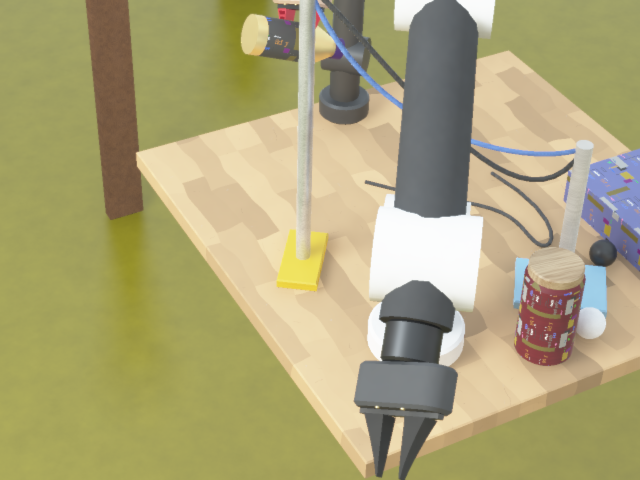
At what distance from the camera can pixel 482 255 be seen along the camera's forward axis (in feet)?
6.53

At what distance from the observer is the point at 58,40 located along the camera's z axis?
397.9 centimetres

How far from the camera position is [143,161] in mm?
2155

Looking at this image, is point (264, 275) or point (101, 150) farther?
point (101, 150)

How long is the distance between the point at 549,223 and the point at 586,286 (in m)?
0.16

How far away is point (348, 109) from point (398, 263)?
2.925ft

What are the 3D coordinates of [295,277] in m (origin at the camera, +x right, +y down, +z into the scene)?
(-0.034, 0.053, 1.918)

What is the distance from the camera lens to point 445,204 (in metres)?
1.39

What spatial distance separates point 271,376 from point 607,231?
3.570 ft

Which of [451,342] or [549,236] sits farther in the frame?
[549,236]

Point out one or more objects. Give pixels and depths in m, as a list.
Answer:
- jar (550, 306): 1.739 m

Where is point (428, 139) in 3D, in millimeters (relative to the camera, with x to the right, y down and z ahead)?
(112, -104, 1415)

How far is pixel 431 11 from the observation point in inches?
57.85

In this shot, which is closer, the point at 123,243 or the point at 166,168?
the point at 166,168

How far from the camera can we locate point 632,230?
1955 millimetres

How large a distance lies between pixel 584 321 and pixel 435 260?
1.745 ft

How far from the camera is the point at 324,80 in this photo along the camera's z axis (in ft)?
12.60

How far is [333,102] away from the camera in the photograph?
223.4 centimetres
